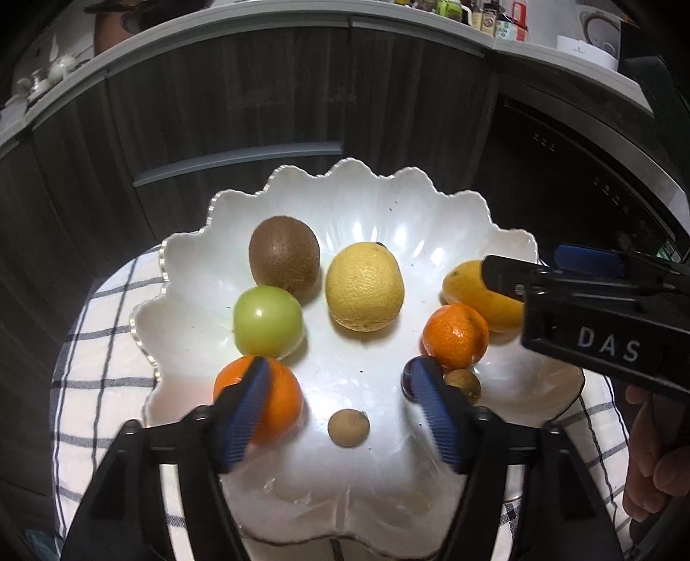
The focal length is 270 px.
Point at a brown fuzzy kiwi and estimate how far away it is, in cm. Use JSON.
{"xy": [285, 253], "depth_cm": 17.1}
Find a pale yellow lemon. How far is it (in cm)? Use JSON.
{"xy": [365, 287], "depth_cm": 15.5}
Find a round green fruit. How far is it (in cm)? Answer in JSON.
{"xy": [268, 319], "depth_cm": 14.4}
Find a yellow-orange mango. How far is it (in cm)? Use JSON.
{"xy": [479, 294], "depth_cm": 16.4}
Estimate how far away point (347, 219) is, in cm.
24.5
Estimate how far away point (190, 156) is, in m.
0.526
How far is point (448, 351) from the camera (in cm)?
15.6
